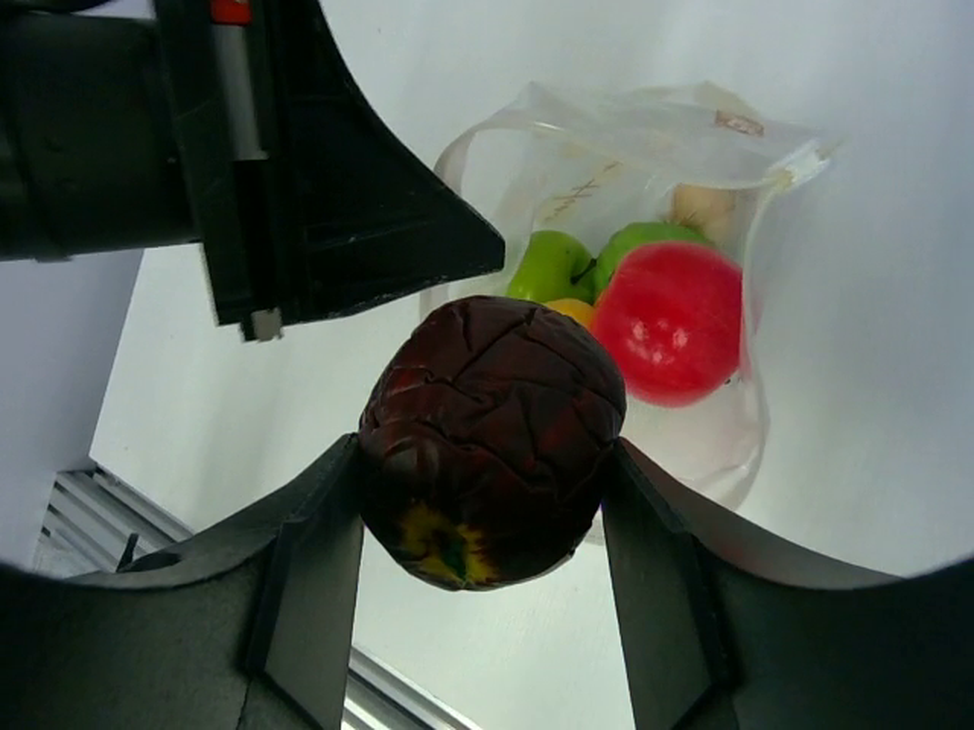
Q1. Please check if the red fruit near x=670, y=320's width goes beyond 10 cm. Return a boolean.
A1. False

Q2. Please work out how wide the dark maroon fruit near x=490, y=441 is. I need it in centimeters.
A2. 5.4

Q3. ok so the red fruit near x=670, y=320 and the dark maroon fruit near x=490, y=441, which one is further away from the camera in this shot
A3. red fruit

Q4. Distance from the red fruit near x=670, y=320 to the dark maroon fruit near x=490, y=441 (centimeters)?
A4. 18.2

